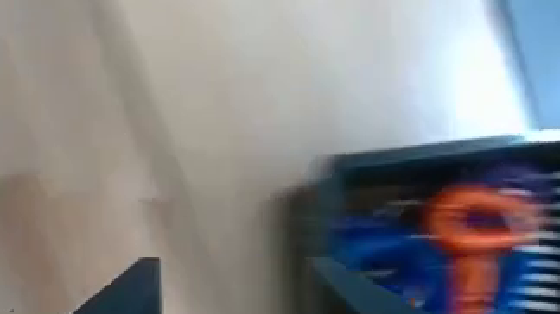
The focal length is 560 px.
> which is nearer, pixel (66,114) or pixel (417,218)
That would be pixel (66,114).
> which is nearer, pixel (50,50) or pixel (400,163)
That would be pixel (50,50).
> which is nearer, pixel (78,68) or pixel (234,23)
That would be pixel (78,68).
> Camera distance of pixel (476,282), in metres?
Close to 0.424 m.
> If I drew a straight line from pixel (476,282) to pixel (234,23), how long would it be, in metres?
Approximately 0.253 m.
